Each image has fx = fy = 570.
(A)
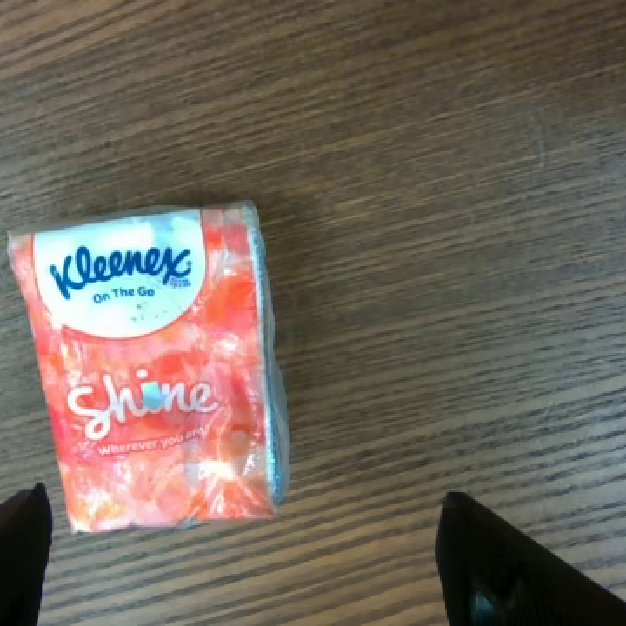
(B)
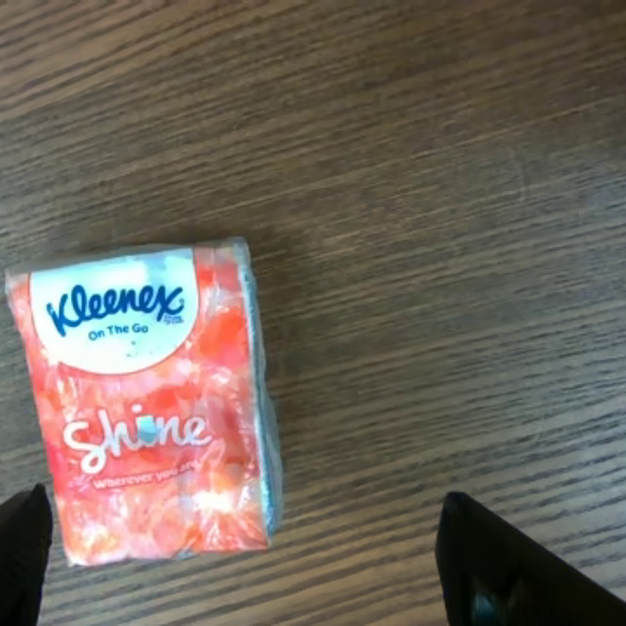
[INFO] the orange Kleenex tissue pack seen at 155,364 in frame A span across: 5.2 cm
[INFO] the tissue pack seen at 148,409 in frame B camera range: 12.7 cm
